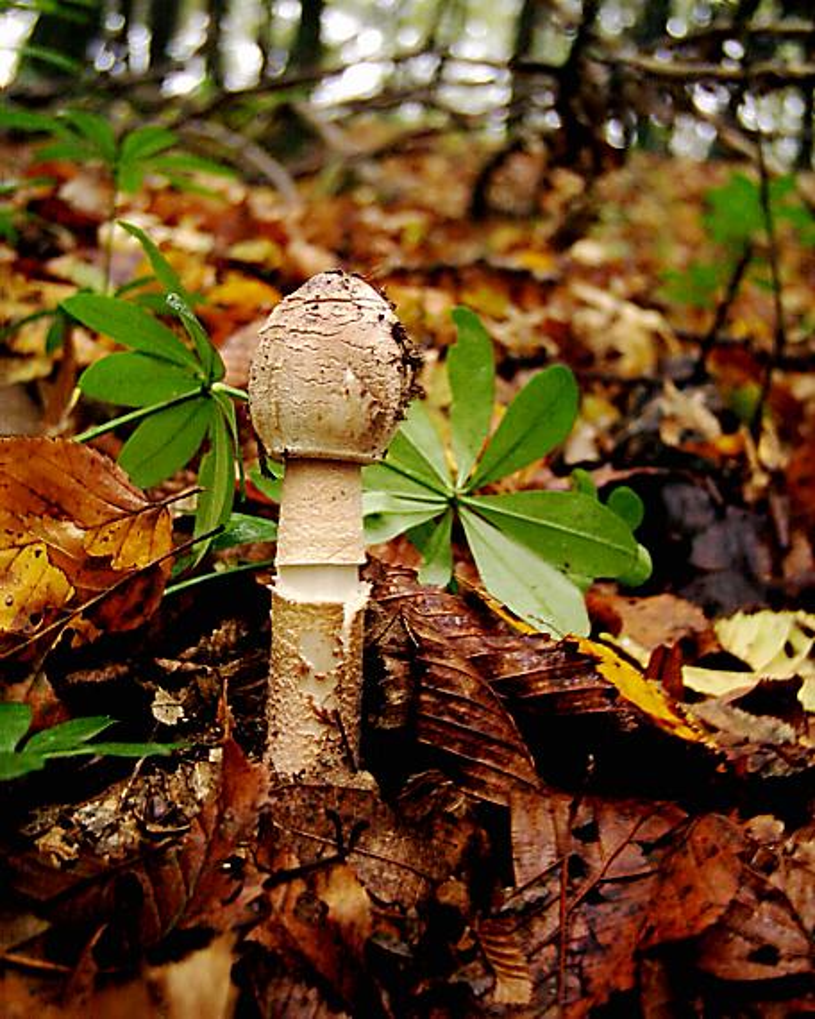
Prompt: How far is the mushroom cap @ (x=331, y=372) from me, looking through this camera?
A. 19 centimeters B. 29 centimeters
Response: B

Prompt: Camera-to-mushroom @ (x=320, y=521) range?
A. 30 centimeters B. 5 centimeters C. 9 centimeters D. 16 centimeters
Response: A

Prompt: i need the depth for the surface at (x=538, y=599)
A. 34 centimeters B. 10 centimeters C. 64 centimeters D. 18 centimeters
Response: A

